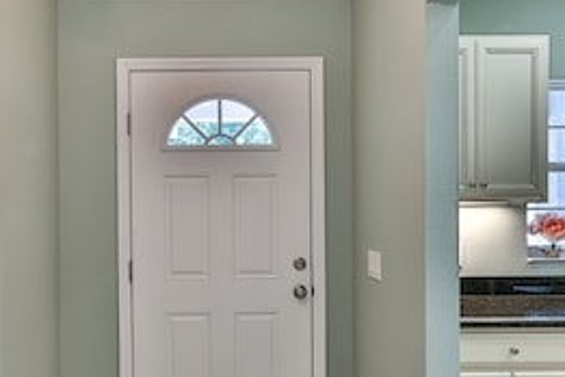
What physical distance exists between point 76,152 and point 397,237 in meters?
1.56

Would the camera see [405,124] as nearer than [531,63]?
Yes

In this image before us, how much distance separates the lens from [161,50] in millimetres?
2980

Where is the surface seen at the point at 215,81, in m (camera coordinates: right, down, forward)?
(-0.34, -0.52, 3.01)

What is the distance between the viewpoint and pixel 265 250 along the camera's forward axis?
3031 millimetres

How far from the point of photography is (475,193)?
2982 mm

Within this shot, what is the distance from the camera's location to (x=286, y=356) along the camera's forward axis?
3027 millimetres

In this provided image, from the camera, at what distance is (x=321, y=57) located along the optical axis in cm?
309

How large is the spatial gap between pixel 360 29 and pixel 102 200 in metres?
1.46

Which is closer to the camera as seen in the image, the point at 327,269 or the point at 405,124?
the point at 405,124

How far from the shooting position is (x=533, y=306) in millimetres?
2792

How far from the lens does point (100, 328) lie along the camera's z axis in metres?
2.92

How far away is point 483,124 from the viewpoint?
2.97 metres

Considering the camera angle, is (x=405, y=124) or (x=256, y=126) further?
(x=256, y=126)

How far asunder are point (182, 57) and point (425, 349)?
1745 mm

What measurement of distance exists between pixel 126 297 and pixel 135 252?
8.9 inches

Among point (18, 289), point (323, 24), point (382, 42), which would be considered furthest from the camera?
point (323, 24)

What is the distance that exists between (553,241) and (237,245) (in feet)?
5.07

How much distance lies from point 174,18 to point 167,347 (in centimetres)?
161

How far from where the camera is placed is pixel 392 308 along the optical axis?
8.11ft

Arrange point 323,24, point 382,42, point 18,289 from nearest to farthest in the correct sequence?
point 18,289
point 382,42
point 323,24

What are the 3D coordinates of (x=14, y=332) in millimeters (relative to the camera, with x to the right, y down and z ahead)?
(-980, 525, 2117)

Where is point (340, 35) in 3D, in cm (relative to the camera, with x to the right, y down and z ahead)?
(26, -74, 312)
